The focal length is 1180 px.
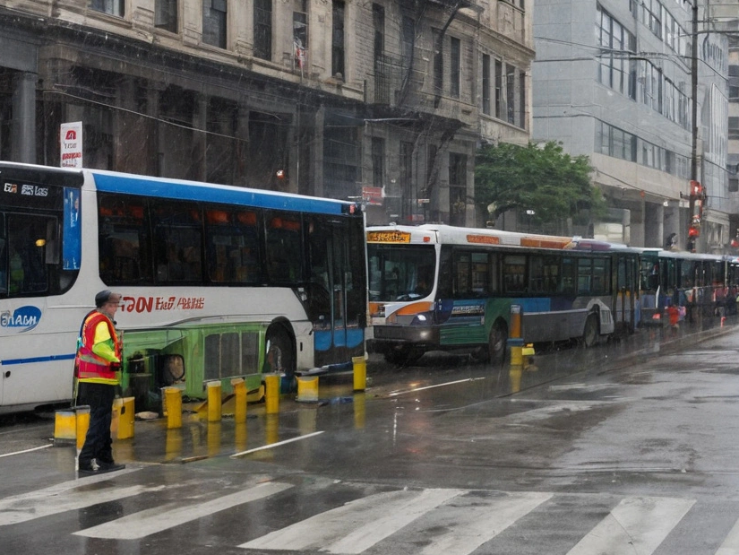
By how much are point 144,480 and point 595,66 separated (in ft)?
170

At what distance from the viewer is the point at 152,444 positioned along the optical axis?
1304 centimetres

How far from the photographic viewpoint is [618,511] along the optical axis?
9.00 m

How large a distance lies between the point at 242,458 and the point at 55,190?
15.3 feet

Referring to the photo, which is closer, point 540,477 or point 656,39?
point 540,477

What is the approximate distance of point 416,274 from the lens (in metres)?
23.8

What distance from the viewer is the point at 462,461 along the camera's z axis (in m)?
11.6

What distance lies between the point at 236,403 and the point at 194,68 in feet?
49.0

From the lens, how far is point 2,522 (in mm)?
8650

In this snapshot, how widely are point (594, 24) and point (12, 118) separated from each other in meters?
39.8

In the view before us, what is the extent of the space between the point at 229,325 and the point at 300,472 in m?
6.19

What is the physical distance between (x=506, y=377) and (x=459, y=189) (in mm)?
23463

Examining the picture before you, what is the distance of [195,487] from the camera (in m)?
10.2

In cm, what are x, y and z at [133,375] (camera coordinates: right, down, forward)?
(-303, 125, 1513)

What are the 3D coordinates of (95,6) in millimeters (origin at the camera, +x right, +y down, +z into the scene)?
(-6027, -5948, 25791)

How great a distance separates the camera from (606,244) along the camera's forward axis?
109ft

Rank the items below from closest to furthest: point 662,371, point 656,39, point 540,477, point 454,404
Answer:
point 540,477
point 454,404
point 662,371
point 656,39

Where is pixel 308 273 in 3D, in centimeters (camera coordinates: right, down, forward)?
(-102, -8, 1972)

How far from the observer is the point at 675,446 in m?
12.5

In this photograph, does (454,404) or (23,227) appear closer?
(23,227)

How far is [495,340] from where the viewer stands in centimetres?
2591

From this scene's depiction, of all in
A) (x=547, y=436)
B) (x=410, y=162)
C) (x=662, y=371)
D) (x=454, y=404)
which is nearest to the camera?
(x=547, y=436)

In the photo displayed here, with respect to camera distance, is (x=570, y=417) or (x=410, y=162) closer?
(x=570, y=417)
